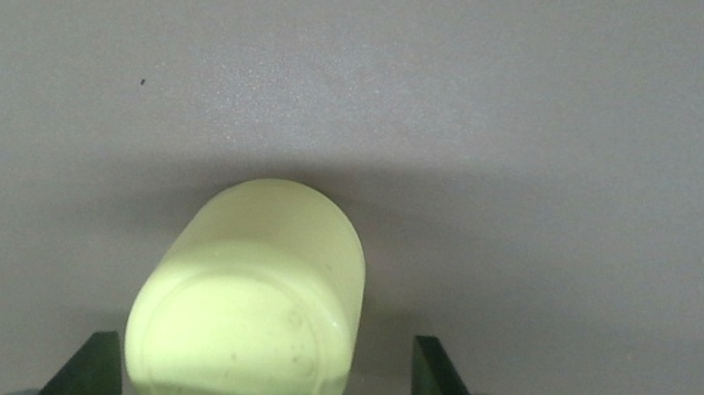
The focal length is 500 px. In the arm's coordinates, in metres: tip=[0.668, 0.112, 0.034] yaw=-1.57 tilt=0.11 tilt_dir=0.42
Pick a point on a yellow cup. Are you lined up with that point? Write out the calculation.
Yellow cup: pixel (242, 328)
Going straight down, the gripper lands at: (271, 348)
Gap right in the image ≈ -0.001 m
Gap up in the image ≈ 0.023 m
Image right, in the arm's axes = (cos(yaw), sin(yaw)) = (cos(-1.57), sin(-1.57)) = (0.001, -1.000)
Image up, in the arm's axes = (-sin(yaw), cos(yaw)) = (1.000, 0.001)
Move = gap right * image right + gap up * image up = -0.001 * (0.001, -1.000) + 0.023 * (1.000, 0.001) = (0.023, 0.001) m
Target = tip + move = (0.668, 0.112) + (0.023, 0.001) = (0.691, 0.113) m
Length of the move = sqrt(0.023^2 + 0.001^2) = 0.023 m
Lined up (within 0.02 m)? 0.023 >= 0.02, so no
